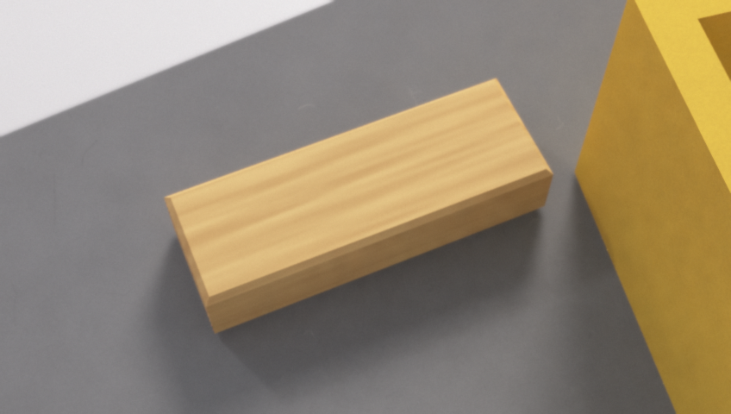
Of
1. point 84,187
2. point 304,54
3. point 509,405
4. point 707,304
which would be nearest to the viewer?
point 707,304

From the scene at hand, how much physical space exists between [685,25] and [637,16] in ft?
0.034

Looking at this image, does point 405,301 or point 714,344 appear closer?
point 714,344

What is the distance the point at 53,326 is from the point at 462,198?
108 mm

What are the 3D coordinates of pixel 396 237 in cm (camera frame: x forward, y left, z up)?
(27.4, -0.8, -0.8)

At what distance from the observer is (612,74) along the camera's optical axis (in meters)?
0.258

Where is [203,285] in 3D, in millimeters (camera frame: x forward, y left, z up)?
(265, 39, -19)

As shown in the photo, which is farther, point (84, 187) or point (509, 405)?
point (84, 187)

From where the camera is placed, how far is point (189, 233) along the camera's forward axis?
0.890ft

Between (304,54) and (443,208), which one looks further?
(304,54)

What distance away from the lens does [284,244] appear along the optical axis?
0.885 feet

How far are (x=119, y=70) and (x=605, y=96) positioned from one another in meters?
0.880

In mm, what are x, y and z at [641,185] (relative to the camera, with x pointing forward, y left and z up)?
(256, -64, 5)

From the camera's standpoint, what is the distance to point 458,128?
28.6 centimetres

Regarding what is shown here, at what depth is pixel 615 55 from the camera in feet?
0.829

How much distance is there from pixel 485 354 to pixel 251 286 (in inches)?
2.40

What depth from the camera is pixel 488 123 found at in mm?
286

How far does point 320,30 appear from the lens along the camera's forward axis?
326mm

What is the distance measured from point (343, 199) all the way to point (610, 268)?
72mm

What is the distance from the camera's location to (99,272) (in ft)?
0.944

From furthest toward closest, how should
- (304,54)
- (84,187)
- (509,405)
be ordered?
(304,54) → (84,187) → (509,405)

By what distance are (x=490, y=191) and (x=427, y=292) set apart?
1.22 inches

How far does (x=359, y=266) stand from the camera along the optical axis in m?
0.280
